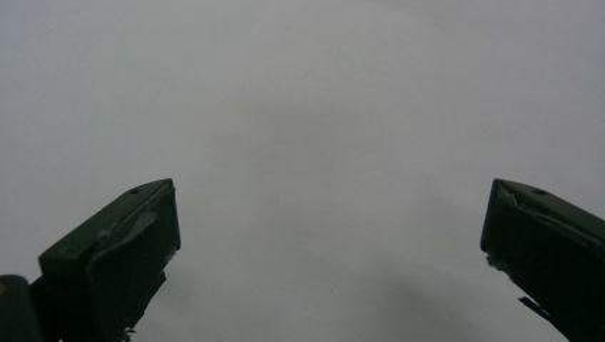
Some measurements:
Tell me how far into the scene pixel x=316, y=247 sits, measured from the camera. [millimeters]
135 mm.
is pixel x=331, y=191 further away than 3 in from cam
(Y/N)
Y.
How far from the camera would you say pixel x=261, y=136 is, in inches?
6.4 in.
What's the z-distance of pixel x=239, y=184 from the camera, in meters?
0.148 m.
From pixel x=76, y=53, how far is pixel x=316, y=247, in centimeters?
19.2 cm.
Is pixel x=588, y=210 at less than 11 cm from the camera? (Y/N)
N.
